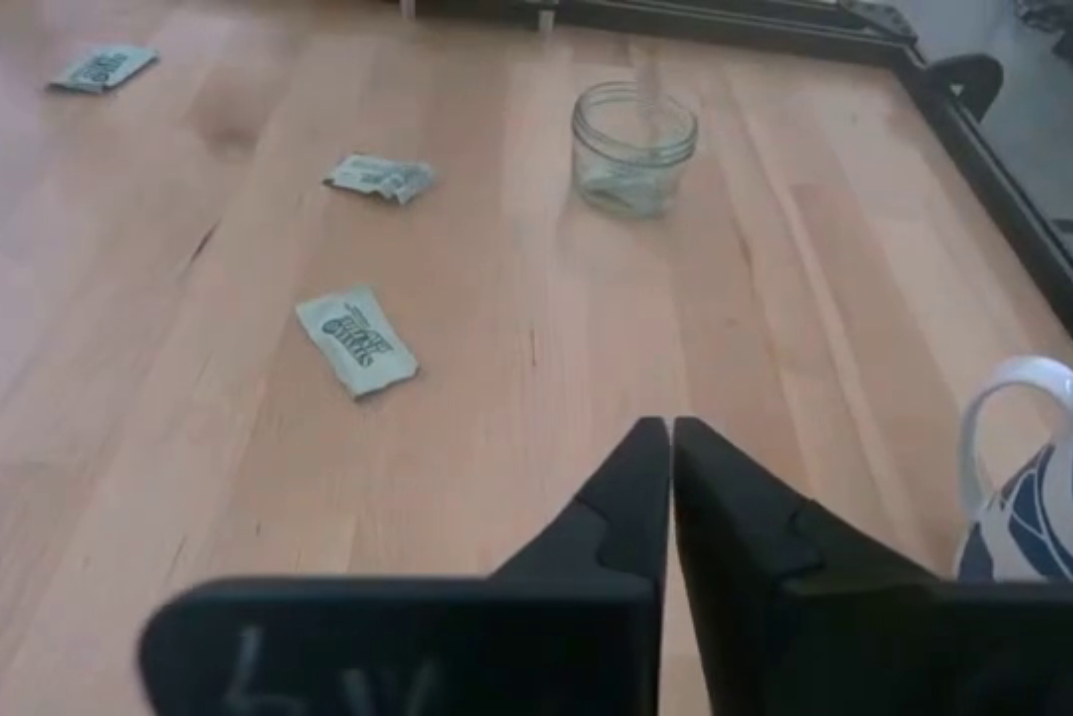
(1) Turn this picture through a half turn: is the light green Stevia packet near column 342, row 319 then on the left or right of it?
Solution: Right
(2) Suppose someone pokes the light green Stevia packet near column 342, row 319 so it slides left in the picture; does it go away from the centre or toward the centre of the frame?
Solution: Away from the centre
